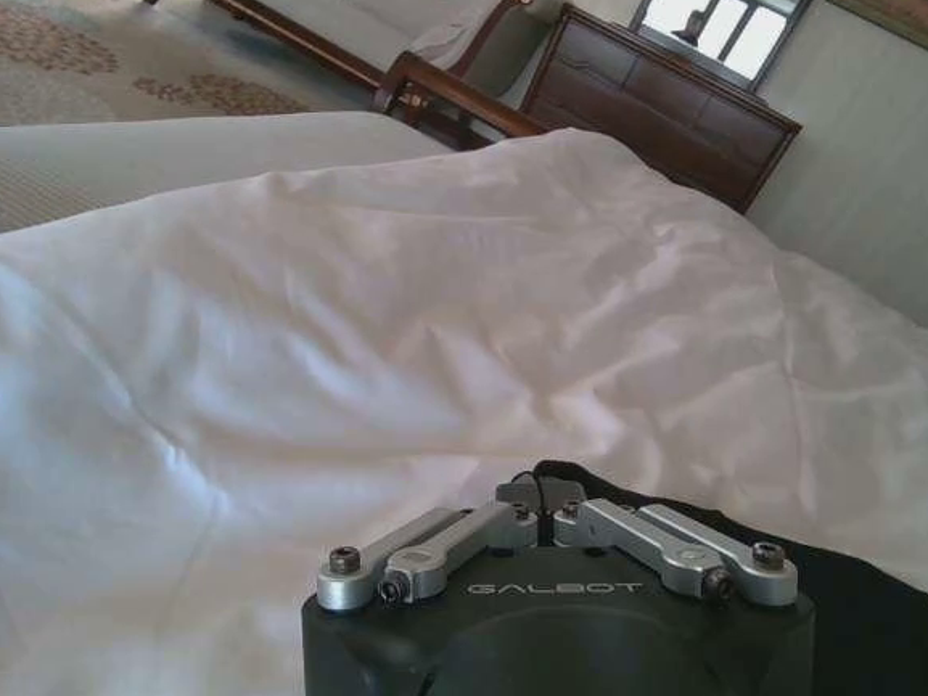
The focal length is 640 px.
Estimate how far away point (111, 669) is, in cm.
18.9
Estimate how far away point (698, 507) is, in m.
0.35
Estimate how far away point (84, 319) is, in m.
0.25
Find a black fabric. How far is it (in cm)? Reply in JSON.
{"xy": [901, 656], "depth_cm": 33.0}
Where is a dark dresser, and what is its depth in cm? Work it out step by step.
Location: (703, 131)
Endpoints: (542, 58), (776, 162)
Size in pixels = √((776 − 542)² + (162 − 58)²) = 256 px
True size ≈ 111.6 cm
Distance = focal length × true size ÷ size in pixels = 640 × 111.6 ÷ 256 = 279.0 cm
